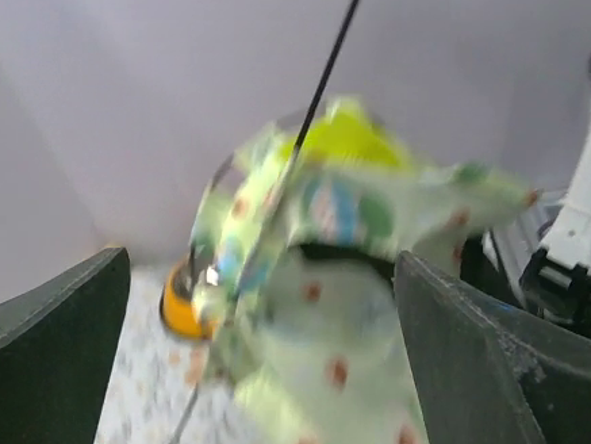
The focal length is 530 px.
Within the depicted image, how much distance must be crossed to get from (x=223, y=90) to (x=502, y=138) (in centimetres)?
44.6

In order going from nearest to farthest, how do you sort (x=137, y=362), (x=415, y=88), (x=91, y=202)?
1. (x=415, y=88)
2. (x=137, y=362)
3. (x=91, y=202)

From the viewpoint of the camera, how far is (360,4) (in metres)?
0.702

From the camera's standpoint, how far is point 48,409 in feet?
0.306

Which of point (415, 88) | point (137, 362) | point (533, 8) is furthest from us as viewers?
point (137, 362)

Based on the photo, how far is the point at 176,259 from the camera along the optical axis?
3.483 feet

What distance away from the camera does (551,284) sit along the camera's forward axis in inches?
24.98

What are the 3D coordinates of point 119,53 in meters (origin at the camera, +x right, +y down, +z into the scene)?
(-0.264, -0.253, 0.771)

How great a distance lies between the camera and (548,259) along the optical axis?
63.4 centimetres

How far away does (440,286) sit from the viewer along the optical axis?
11.6 cm

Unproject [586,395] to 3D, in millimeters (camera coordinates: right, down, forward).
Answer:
(34, 20, 64)

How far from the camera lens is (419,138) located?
0.852 meters

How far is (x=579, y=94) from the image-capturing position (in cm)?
79.2

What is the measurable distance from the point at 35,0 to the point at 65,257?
1.497 ft

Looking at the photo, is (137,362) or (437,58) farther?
(137,362)

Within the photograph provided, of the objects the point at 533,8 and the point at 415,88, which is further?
the point at 415,88

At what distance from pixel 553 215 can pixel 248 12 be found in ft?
1.918

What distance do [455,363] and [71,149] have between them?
0.926m

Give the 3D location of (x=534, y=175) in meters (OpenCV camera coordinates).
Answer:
(0.400, -0.079, 0.905)

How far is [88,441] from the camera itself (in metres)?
0.117

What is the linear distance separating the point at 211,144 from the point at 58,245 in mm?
345

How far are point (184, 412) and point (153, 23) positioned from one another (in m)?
0.560

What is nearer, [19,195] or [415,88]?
[415,88]
